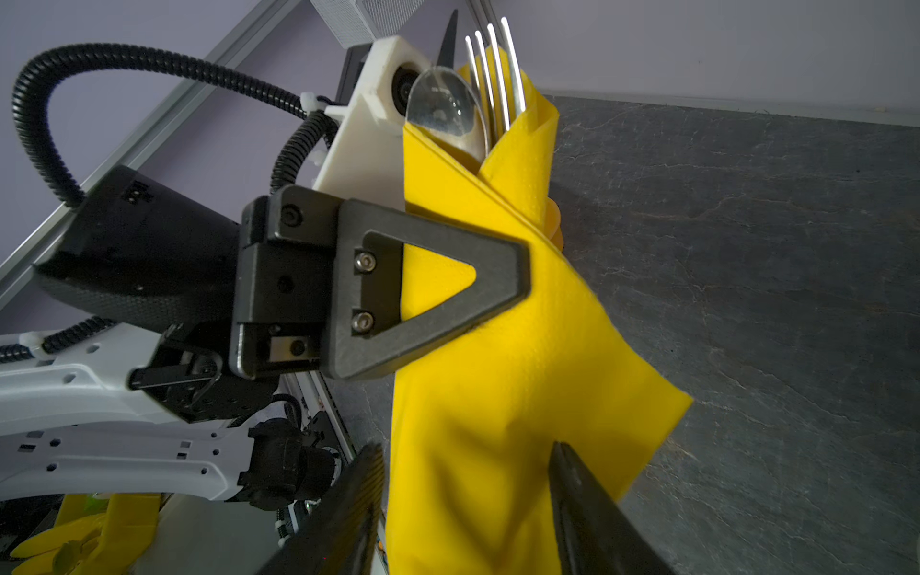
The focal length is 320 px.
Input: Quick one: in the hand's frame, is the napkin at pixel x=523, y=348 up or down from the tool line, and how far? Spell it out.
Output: Three centimetres up
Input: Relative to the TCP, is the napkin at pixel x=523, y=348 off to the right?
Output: Yes
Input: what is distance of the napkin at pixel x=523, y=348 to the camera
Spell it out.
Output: Nine centimetres
